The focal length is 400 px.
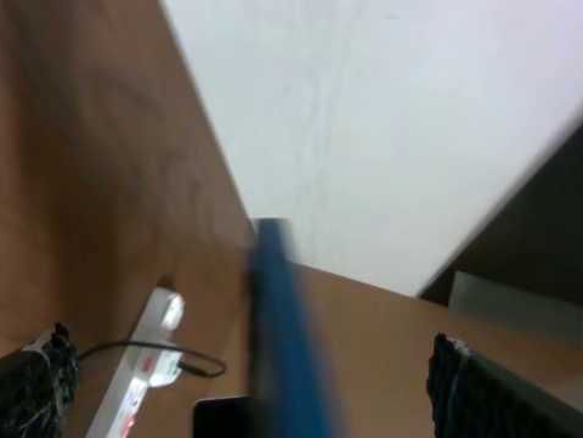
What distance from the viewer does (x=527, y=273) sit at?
30.73 inches

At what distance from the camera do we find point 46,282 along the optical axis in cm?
30.1

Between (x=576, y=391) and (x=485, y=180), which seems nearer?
(x=485, y=180)

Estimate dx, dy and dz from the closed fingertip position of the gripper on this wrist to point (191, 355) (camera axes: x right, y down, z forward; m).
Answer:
(-0.168, 0.208, 0.588)

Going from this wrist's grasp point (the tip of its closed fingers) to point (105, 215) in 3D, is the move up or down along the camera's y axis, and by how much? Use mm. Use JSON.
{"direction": "up", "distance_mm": 37}

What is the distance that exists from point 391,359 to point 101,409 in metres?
0.583

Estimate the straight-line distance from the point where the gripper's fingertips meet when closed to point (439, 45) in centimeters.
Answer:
29.5

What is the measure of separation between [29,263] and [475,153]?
0.411 m

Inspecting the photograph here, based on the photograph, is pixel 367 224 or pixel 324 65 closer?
pixel 324 65

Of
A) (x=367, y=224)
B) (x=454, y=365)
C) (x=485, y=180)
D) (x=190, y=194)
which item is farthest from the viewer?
(x=367, y=224)

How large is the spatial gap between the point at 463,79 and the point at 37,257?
1.194 ft

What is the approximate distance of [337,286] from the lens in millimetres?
903

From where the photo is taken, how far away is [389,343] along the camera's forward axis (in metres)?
0.838

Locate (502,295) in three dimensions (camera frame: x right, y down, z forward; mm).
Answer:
(436, 158, 857)

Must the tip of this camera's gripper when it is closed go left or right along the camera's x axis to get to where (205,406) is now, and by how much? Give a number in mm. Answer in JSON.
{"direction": "left", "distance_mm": 35}

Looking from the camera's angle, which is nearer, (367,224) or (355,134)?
(355,134)

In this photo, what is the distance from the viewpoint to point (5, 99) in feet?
0.739

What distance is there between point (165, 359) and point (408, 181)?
0.351 metres

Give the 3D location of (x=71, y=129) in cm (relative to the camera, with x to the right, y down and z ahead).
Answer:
(-16.6, -6.7, 28.3)

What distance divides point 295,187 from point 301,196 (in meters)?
0.025

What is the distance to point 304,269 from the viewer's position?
0.929m

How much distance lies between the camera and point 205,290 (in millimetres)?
666

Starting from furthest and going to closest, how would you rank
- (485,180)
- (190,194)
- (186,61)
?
(190,194) → (485,180) → (186,61)

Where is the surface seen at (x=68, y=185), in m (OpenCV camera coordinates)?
(-0.175, -0.026, 0.295)

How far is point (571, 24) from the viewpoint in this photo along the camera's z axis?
0.268m

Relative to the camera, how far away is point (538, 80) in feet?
1.020

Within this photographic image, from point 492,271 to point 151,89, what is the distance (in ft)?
2.427
